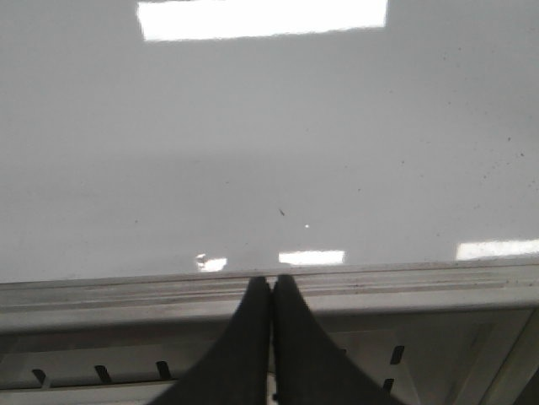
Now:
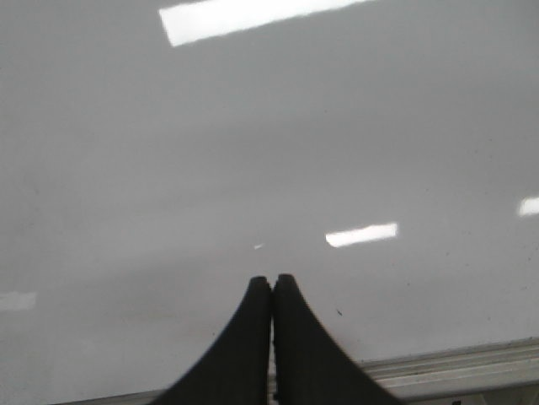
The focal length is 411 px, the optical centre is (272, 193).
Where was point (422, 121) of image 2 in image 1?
[392, 32]
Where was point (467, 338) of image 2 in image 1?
[413, 261]
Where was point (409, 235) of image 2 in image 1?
[365, 150]
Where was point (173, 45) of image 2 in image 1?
out of view
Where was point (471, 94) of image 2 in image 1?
[444, 12]
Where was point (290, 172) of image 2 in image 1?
[247, 63]
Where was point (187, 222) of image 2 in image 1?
[123, 101]
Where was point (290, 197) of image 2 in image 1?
[244, 90]
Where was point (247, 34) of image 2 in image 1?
out of view
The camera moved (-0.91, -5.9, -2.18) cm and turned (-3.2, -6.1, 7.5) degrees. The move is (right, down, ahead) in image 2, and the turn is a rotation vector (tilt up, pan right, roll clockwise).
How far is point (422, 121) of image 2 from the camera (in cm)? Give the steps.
In image 1: (392, 32)
Lens distortion: small
Corrected for the turn = (392, 32) rotated by (3.2, 6.1, -7.5) degrees = (419, -20)
Disparity in y = -20 - 121 = -141 px
Pixels from centre = -20 - 193 = -213 px
Depth = (focal length × move down - pixels from centre × move ahead) / disparity = (411 × (-5.9) - (-213) × (-2.18)) / (-141) = (-2424.9 - 464.34) / (-141) = -2889.24 / (-141) = 20.5 cm
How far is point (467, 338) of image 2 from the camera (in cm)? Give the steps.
In image 1: (413, 261)
Lens distortion: small
Corrected for the turn = (413, 261) rotated by (3.2, 6.1, -7.5) degrees = (469, 218)
Disparity in y = 218 - 338 = -120 px
Pixels from centre = 218 - 193 = 25 px
Depth = (focal length × move down - pixels from centre × move ahead) / disparity = (411 × (-5.9) - 25 × (-2.18)) / (-120) = (-2424.9 - (-54.5)) / (-120) = -2370.4 / (-120) = 19.8 cm
